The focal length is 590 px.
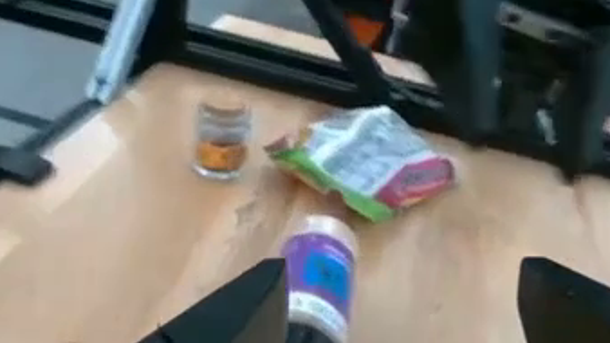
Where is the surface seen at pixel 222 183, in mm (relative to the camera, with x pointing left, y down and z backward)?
(60, 9, -439)

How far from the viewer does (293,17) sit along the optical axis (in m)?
3.06

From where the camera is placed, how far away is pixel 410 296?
36.7cm

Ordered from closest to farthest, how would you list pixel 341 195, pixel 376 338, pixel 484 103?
pixel 484 103, pixel 376 338, pixel 341 195

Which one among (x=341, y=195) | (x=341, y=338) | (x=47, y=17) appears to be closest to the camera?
(x=341, y=338)

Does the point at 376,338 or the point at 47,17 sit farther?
the point at 47,17

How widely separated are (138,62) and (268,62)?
129mm

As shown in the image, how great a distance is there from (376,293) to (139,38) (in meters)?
0.33

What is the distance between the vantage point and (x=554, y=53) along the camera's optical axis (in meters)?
0.26

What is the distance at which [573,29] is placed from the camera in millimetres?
249

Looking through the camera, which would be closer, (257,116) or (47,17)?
(257,116)

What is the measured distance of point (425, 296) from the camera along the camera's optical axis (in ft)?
1.21

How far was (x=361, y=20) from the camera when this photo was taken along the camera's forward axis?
0.892 ft

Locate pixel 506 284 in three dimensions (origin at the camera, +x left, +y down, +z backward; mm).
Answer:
(-139, 78, -393)

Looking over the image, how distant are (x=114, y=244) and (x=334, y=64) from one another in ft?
1.10

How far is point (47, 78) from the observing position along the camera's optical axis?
2.33 meters

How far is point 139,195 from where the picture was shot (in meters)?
0.41

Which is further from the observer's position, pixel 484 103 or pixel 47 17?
pixel 47 17

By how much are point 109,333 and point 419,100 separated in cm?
37.4

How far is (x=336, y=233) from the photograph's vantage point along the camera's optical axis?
1.095 feet

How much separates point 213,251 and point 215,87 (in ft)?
0.80

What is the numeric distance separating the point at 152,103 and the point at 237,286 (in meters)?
0.46

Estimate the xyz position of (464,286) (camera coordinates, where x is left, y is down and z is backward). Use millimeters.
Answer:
(-108, 77, -384)
